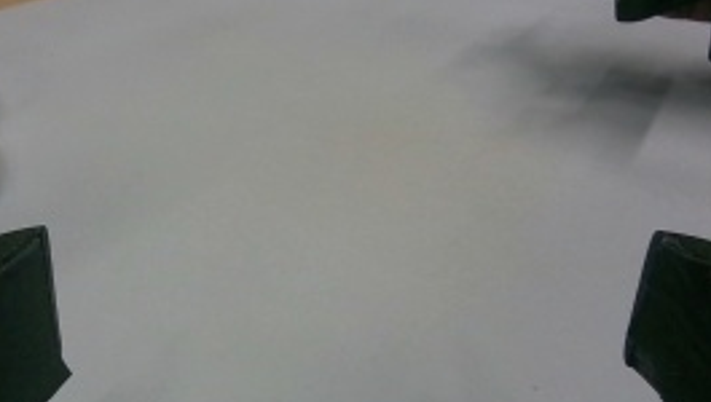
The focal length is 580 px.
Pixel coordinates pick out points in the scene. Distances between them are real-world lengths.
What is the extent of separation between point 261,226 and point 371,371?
0.09m

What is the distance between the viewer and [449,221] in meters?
0.28

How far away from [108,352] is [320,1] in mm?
393

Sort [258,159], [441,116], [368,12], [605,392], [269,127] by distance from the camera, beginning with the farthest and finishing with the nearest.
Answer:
1. [368,12]
2. [441,116]
3. [269,127]
4. [258,159]
5. [605,392]

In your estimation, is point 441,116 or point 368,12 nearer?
point 441,116

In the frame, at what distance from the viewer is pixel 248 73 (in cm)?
37.8

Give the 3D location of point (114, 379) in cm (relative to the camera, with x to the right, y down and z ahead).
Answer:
(-8.0, 5.9, 18.2)

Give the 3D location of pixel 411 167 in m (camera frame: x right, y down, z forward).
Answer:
(0.028, -0.017, 0.309)

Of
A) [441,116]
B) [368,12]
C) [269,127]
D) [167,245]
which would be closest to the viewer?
[167,245]

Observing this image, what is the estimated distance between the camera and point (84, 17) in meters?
0.43

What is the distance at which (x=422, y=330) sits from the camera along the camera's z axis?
0.22m

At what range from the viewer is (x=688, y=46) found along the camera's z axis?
0.49 metres

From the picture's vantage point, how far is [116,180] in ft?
0.88

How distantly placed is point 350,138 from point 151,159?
0.11 meters

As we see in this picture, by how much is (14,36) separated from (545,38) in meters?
0.40

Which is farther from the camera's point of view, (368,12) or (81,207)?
(368,12)

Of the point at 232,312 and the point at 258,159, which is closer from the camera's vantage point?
the point at 232,312

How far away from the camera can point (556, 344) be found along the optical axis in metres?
0.22

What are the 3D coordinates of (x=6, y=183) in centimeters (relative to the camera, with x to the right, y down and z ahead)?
(-16.4, -0.9, 25.6)

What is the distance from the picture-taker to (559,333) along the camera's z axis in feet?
0.75

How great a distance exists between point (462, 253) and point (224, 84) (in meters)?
0.19

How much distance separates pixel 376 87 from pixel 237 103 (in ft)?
0.31

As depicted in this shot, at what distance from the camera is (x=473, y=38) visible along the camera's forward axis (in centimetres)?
47.2
